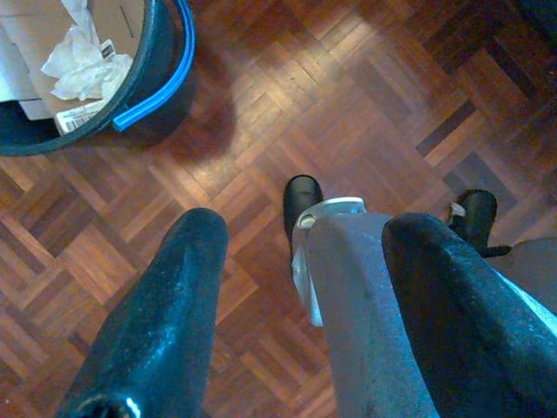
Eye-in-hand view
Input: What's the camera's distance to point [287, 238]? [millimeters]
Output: Roughly 630 millimeters
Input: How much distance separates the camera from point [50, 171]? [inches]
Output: Roughly 25 inches
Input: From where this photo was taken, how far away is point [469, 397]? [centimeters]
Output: Roughly 6 centimeters
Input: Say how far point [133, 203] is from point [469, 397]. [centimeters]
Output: Roughly 64 centimeters
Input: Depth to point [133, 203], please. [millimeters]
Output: Roughly 632 millimeters
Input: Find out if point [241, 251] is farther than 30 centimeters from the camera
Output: Yes
